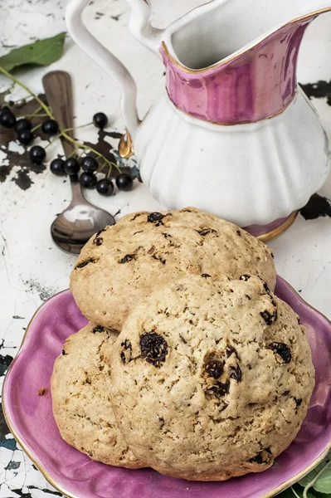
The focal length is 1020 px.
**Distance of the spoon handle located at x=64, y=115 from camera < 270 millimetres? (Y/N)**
N

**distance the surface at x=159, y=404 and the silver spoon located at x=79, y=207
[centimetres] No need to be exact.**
17

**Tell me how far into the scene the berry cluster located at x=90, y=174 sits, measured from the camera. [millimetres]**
557

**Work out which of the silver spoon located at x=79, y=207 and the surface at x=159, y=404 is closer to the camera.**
surface at x=159, y=404

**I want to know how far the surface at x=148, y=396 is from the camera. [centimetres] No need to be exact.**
40

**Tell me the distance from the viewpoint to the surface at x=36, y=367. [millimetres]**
460

